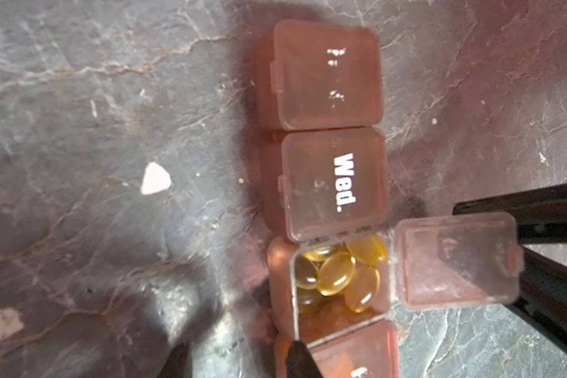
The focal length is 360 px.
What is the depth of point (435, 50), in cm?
16.1
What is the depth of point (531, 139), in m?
0.197
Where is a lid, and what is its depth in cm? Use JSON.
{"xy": [461, 255], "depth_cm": 11.6}
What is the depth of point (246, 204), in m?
0.117
